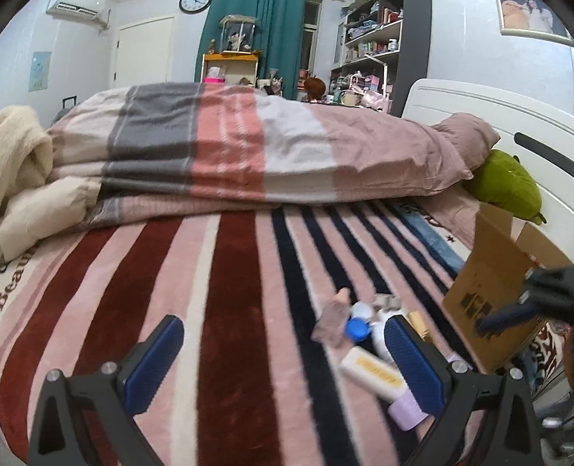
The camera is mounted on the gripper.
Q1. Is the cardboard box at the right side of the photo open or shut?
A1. The cardboard box is open.

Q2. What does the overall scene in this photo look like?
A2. It shows a bedroom with a bed in the foreground, seen between the dark fingers of a gripper. Small objects are scattered on the bed. Shelves, a curtain and pale walls are in the background.

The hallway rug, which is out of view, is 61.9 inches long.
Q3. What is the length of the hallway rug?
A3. 61.9 inches

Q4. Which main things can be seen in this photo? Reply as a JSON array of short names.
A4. ["bed", "striped bedding", "pillow", "cardboard box", "green plush item", "small scattered objects", "bookshelf", "curtain", "clock", "gripper fingers"]

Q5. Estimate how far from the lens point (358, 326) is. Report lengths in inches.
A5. Approximately 10.4 inches.

